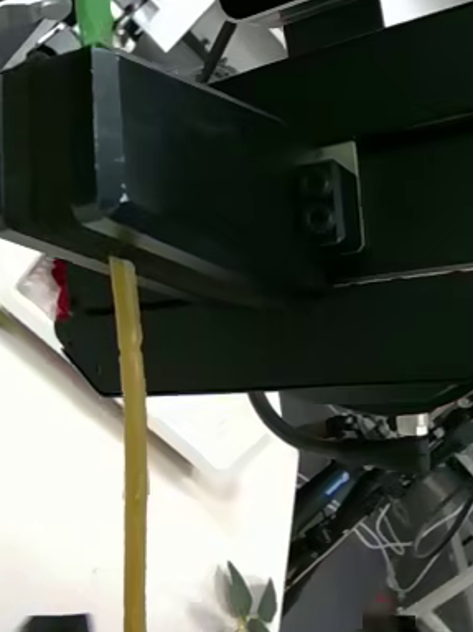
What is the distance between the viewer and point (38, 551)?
1.707 feet

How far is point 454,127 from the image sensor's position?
0.367 feet

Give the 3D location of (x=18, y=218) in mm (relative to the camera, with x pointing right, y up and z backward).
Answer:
(-27, 12, -78)

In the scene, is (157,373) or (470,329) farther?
(157,373)

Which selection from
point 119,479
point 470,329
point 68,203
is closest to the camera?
point 68,203

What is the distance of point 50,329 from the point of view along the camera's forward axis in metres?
0.699

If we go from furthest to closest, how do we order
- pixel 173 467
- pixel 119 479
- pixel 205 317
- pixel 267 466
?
pixel 267 466 → pixel 173 467 → pixel 119 479 → pixel 205 317

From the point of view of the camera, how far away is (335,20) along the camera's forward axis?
16.7cm

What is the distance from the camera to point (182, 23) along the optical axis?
9.408ft

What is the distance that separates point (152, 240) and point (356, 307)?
0.162ft

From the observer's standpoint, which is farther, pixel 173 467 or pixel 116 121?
pixel 173 467

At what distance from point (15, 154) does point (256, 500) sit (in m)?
0.849

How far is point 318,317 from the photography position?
12.2 cm

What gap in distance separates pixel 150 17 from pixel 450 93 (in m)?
2.997

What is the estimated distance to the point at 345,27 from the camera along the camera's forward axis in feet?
0.548

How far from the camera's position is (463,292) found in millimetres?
110

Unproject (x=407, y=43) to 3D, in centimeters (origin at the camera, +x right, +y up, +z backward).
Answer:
(3.0, 4.8, -11.4)

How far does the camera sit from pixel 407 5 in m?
5.398

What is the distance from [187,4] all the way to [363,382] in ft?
9.981

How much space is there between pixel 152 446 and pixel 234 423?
0.129 metres

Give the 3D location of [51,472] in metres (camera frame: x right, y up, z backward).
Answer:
(-0.172, -0.146, -0.600)

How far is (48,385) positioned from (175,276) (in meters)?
0.627

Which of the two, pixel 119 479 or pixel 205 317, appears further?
pixel 119 479
